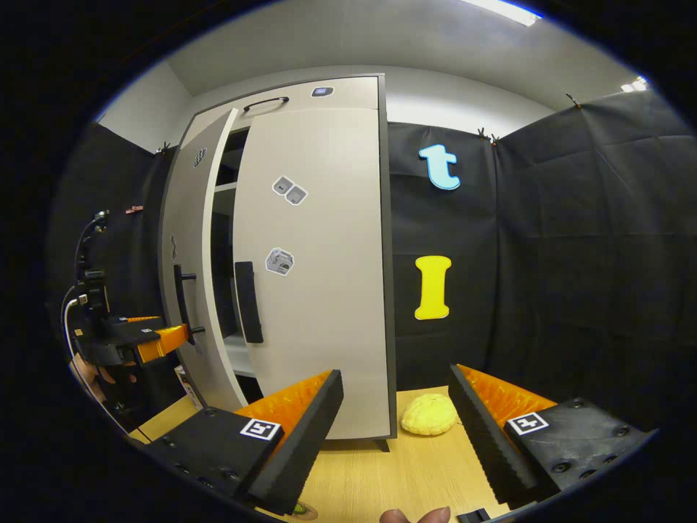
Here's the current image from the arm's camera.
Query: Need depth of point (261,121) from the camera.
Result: 35.9cm.
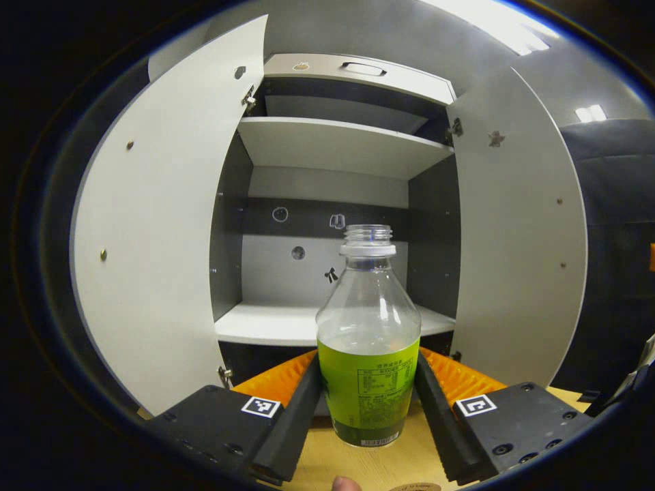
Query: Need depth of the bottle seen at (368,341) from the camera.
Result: 9.4cm.
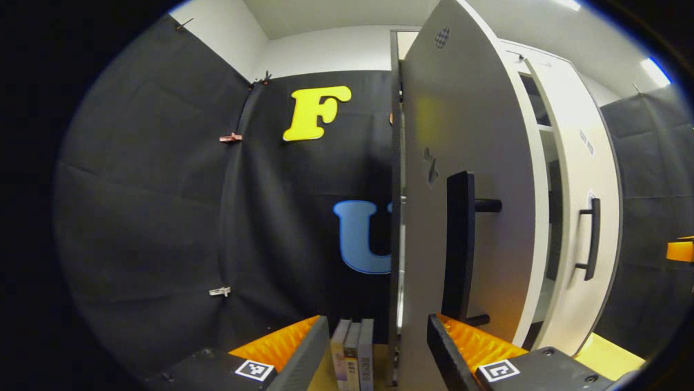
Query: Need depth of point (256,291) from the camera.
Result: 74.3cm.
